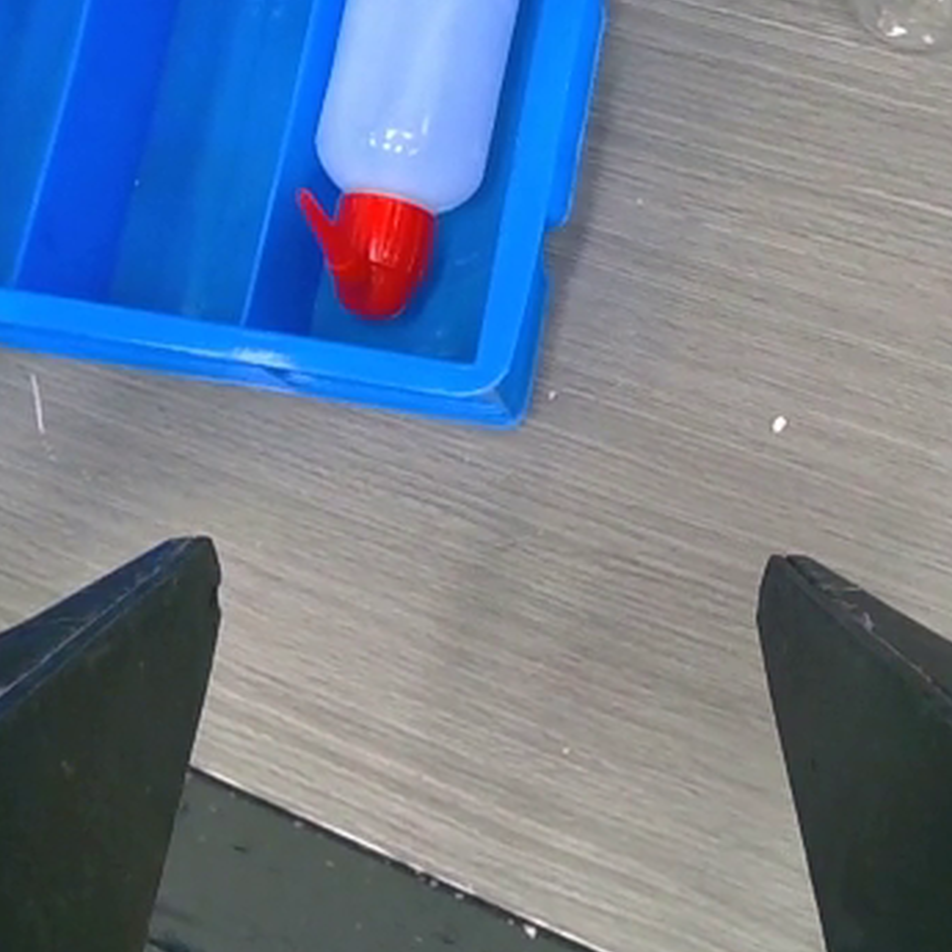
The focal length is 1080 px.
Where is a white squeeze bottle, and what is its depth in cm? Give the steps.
Location: (404, 136)
Edge pixels: (331, 73), (495, 112)
Size in pixels = sqrt((495 - 331)^2 + (112 - 73)^2) = 169 px
Physical size: about 5.6 cm
Depth = focal length * physical size / size in pixels = 1080 * 5.6 / 169 = 35.8 cm
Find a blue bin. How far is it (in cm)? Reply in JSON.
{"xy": [62, 161], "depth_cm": 37.2}
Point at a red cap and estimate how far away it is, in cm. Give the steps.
Location: (373, 238)
Edge pixels: (361, 312), (366, 194)
Size in pixels = sqrt((366 - 361)^2 + (312 - 194)^2) = 118 px
Physical size: about 3.9 cm
Depth = focal length * physical size / size in pixels = 1080 * 3.9 / 118 = 35.7 cm
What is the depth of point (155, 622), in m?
0.126
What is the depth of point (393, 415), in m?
0.397
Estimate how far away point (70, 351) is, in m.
0.406
